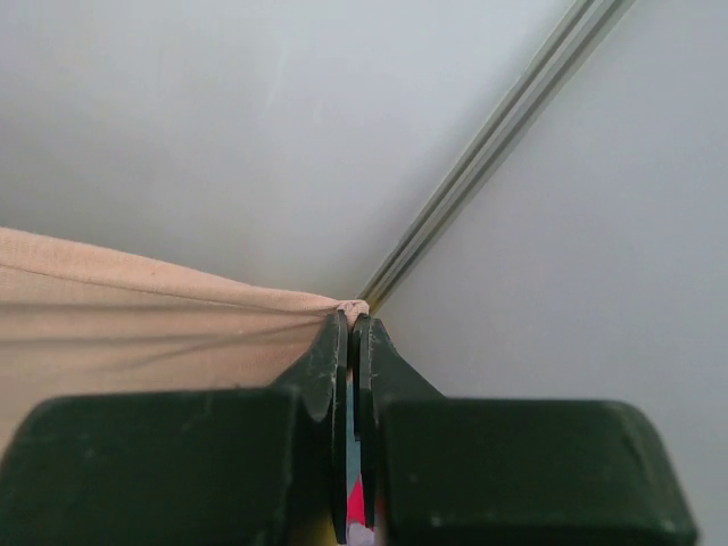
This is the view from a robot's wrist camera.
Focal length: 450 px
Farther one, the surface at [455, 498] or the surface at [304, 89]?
The surface at [304, 89], I'd say.
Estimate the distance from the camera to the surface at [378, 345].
I'd estimate 11.3 centimetres.
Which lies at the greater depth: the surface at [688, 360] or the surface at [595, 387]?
The surface at [595, 387].
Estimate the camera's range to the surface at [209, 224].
Around 55.7 centimetres.
